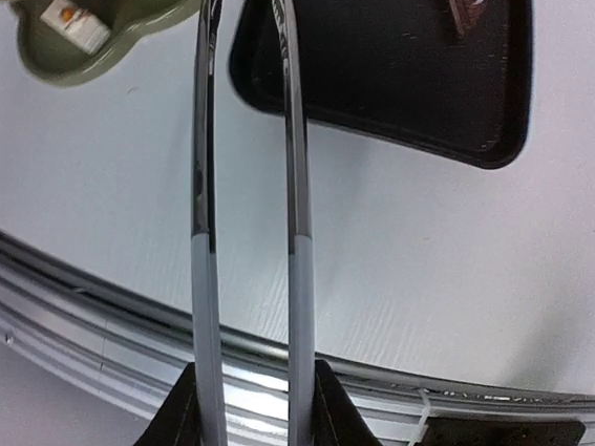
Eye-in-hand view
The camera depth at the tray at pixel [383, 89] is 26.4 cm.
Centering the tool tip on the tray at pixel [383, 89] calls for a sideways translation of 10.0 cm right.
To line the gripper up with the tray at pixel [383, 89] in its own frame, it must move 4.5 cm up.
